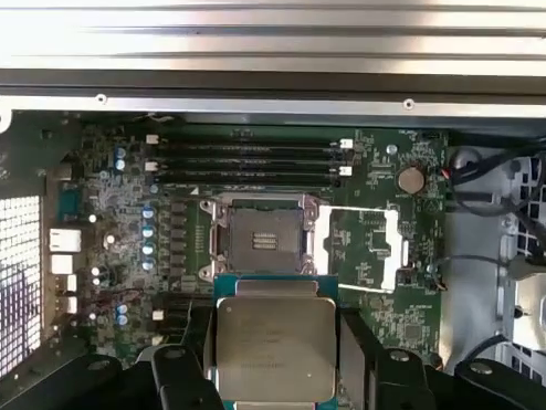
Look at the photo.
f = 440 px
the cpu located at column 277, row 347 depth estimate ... 16 centimeters
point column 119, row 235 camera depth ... 34 centimeters
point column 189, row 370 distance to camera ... 10 centimeters
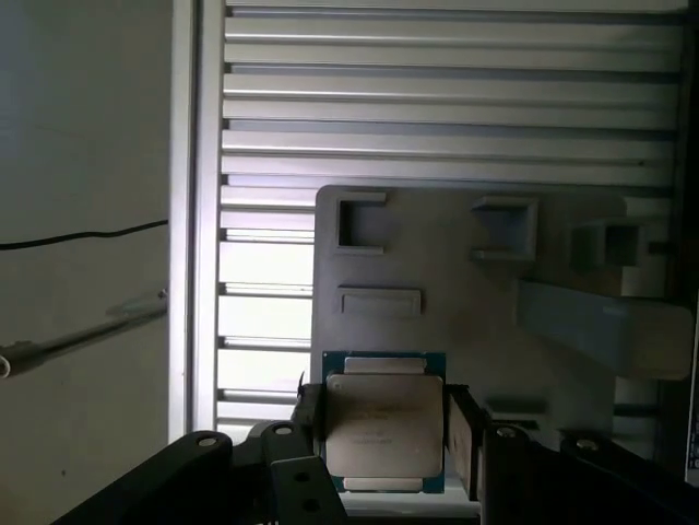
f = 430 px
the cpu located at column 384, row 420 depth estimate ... 16 centimeters
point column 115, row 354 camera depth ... 118 centimeters
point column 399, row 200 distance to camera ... 30 centimeters
